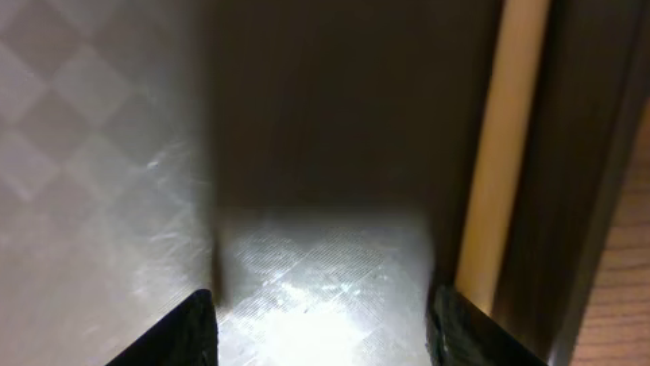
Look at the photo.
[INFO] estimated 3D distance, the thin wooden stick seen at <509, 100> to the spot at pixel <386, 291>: 2.0 in
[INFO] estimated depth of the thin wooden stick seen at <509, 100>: 3.4 in
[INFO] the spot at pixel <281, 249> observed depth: 3.9 in
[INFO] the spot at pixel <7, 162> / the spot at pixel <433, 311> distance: 3.8 in
